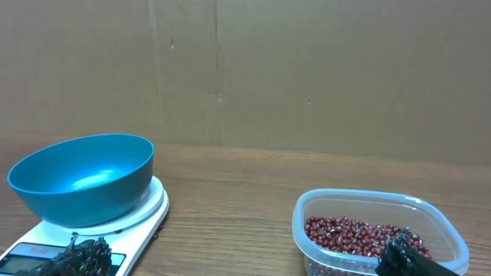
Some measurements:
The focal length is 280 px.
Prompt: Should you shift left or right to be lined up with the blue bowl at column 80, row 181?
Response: left

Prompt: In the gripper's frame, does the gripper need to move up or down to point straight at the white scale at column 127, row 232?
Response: down

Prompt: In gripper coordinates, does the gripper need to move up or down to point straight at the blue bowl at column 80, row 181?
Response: down

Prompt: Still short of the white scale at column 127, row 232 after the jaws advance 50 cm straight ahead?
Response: nope

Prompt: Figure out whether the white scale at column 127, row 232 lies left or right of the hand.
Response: left

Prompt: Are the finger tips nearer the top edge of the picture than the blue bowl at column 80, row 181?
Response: nope

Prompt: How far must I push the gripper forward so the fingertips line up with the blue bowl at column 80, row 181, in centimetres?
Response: 28.5 cm

